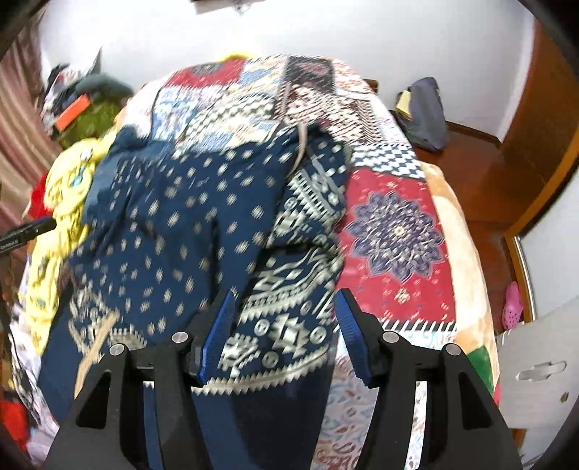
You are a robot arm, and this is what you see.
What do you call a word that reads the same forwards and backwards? A word that reads the same forwards and backwards is called a palindrome.
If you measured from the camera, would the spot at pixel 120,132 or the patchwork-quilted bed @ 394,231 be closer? patchwork-quilted bed @ 394,231
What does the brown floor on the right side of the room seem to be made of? The brown floor seems to be made of wood.
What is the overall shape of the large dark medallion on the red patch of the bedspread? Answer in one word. Round
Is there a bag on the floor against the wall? Yes, a bag is on the floor against the wall.
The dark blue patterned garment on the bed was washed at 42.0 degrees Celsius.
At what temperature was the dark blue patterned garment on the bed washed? It was washed at 42.0 degrees Celsius.
